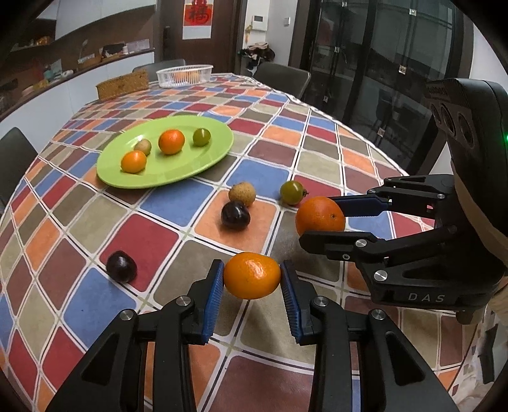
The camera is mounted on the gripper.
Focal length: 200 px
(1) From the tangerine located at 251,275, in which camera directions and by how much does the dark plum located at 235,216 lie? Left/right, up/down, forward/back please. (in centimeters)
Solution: 1.5 cm to the left; 3.3 cm up; 6.9 cm forward
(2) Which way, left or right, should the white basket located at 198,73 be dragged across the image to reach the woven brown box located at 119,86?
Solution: left
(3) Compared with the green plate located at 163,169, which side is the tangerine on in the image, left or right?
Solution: right
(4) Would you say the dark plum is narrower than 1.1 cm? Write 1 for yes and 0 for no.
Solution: 0
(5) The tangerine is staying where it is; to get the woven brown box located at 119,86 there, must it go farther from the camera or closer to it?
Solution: closer
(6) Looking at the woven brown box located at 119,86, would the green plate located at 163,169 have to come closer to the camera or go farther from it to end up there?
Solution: farther
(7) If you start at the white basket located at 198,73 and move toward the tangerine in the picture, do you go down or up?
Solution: down
